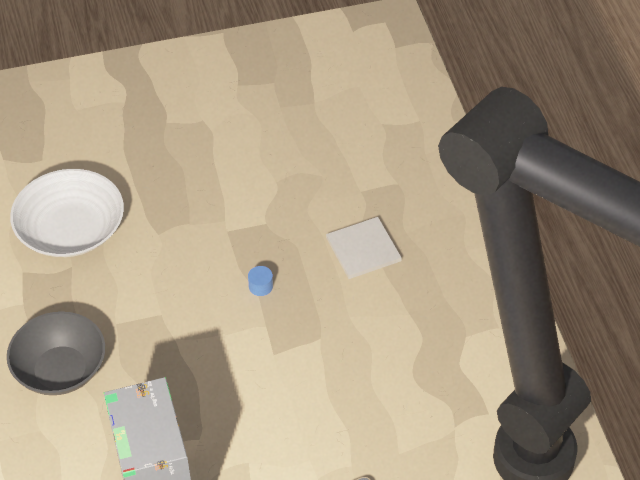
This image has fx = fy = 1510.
depth to the box seen at (147,432) - 1.52 metres
the bowl seen at (67,212) distance from viewpoint - 1.90 metres
distance from camera to the tile seen at (363,247) - 1.86 metres
